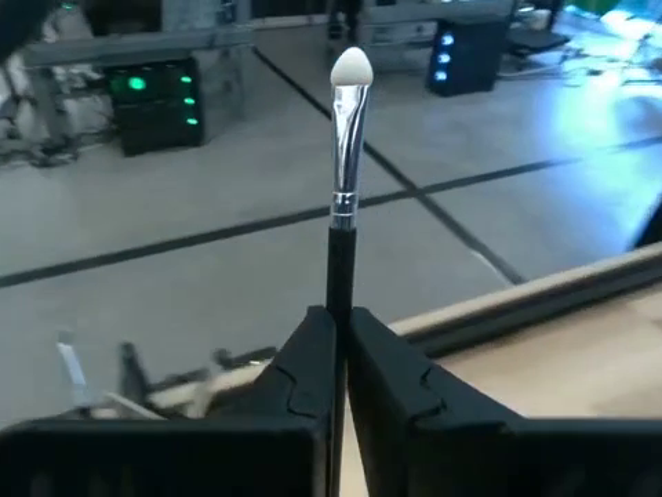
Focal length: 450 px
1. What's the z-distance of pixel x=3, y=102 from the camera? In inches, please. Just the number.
104.8
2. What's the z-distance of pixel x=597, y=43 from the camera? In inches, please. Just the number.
150.3
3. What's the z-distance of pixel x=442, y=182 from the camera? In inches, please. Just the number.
89.9
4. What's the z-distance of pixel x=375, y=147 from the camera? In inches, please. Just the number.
101.5
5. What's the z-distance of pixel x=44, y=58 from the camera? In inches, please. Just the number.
86.8
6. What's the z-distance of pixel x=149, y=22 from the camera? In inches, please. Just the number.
94.0
